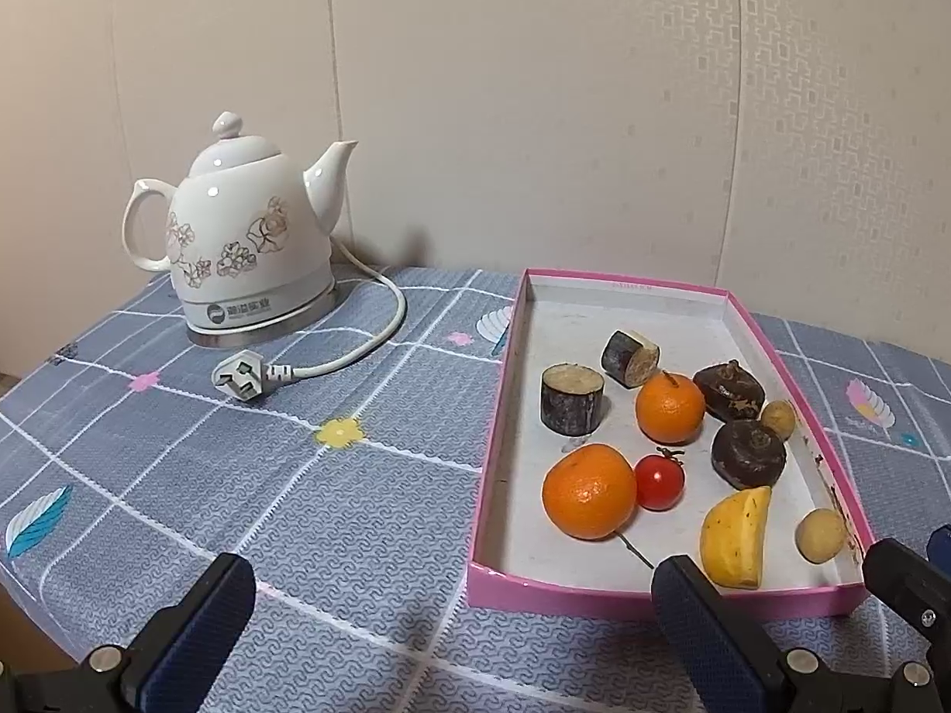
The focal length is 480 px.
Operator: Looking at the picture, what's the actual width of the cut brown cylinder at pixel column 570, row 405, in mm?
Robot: 34 mm
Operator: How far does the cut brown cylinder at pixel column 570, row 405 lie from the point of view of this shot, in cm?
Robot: 25.2 cm
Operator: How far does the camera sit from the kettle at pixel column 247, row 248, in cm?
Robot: 33.3 cm
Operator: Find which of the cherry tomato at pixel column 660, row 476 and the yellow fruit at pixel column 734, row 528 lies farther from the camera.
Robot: the cherry tomato
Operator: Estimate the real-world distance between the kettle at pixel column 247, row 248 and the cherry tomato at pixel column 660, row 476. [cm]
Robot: 32.8 cm
